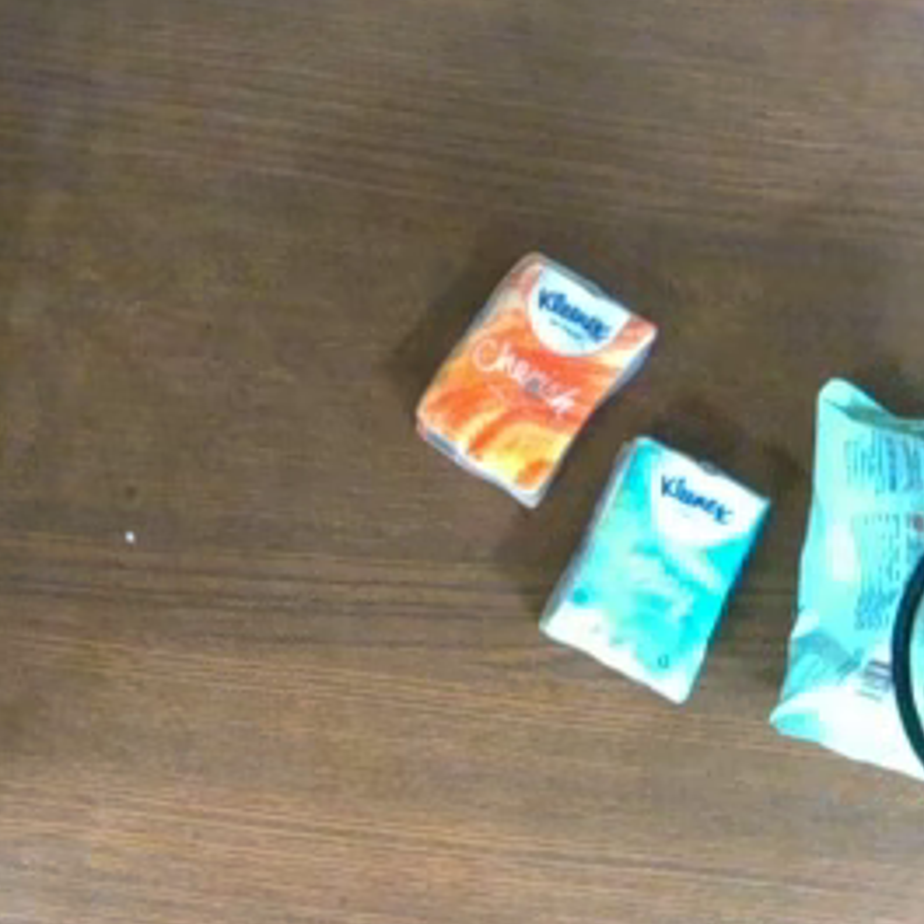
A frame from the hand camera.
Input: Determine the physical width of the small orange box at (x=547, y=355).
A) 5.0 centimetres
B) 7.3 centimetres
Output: A
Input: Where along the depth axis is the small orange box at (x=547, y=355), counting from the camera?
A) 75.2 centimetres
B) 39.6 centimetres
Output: B
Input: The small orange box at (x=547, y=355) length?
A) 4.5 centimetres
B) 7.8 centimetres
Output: B
